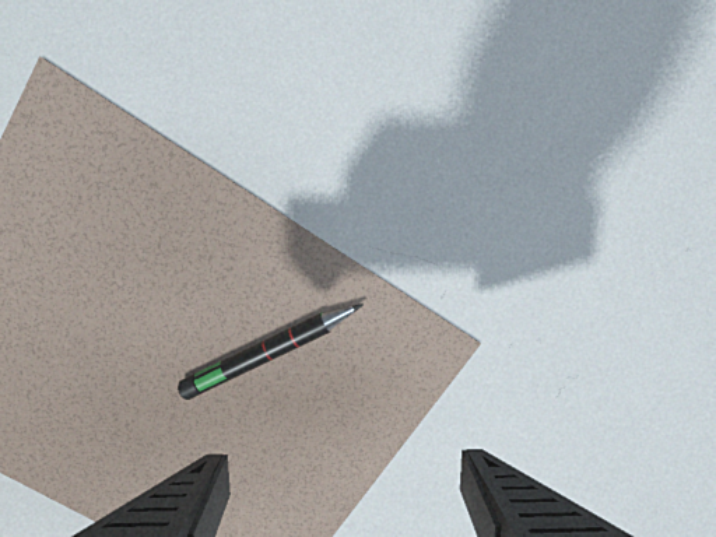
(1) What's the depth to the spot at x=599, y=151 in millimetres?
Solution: About 213 mm.
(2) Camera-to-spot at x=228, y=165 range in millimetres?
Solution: About 213 mm.
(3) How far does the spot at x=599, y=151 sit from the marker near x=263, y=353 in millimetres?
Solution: About 197 mm.
